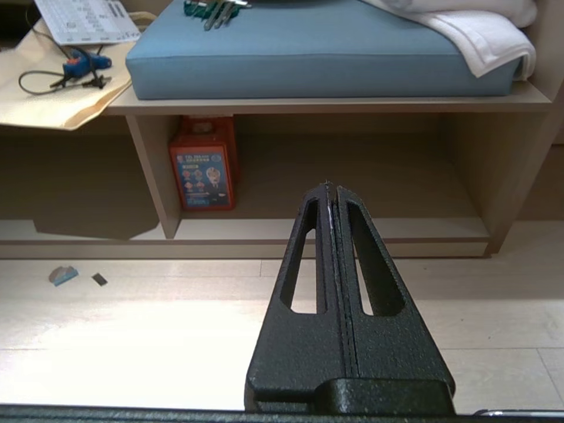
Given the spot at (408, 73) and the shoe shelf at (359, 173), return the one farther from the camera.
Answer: The shoe shelf at (359, 173).
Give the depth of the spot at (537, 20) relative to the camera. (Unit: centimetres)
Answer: 72.4 cm.
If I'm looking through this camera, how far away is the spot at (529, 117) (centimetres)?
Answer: 74.7 cm.
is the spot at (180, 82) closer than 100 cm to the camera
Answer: Yep.
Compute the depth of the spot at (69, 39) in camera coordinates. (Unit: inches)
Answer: 35.0 in.
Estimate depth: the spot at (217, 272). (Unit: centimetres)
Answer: 95.3 cm.
